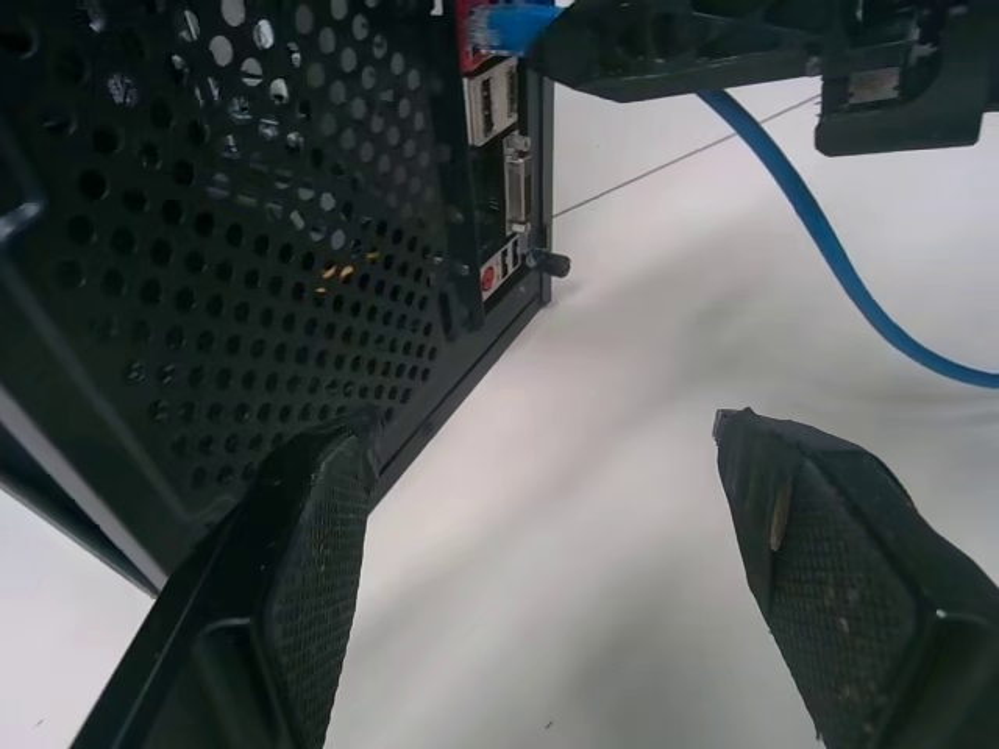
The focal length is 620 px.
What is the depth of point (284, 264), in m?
0.140
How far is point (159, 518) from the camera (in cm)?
13.1
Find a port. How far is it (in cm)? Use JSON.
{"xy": [490, 105], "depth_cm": 19.1}
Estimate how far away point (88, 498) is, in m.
0.117
